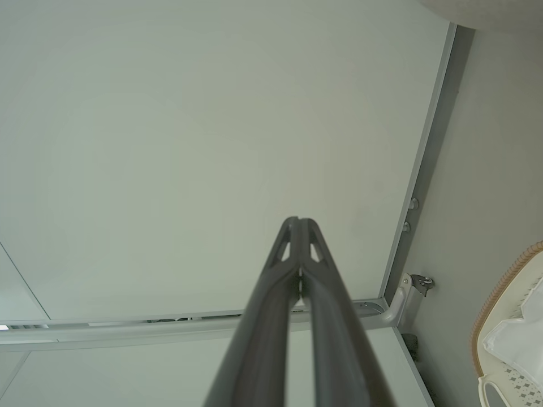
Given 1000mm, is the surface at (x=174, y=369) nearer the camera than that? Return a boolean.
true

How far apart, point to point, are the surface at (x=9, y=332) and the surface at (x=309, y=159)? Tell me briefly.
About 1058mm, straight-line.

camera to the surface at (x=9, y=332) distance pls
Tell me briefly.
Approximately 875mm.

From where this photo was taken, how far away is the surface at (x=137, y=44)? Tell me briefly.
576mm.

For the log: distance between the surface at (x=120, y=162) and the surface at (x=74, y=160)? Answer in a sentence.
It comes to 105mm.

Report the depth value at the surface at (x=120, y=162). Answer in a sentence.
I'd estimate 692mm.

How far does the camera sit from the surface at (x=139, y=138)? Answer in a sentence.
Its depth is about 669mm.

